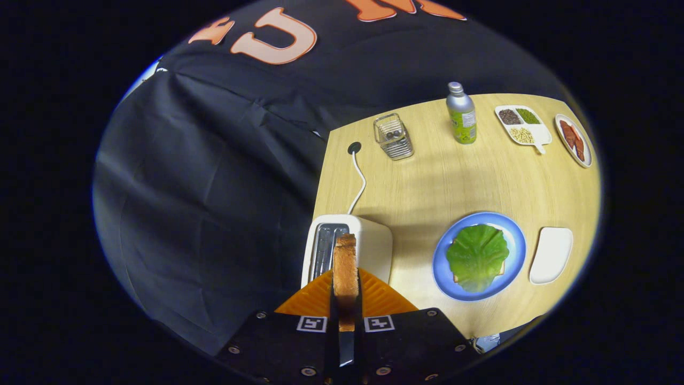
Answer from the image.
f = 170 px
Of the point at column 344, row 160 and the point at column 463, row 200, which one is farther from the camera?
The point at column 344, row 160

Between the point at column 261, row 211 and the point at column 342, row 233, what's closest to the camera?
The point at column 342, row 233

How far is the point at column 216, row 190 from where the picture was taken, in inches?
23.2 in

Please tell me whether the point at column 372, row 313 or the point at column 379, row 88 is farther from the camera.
The point at column 379, row 88

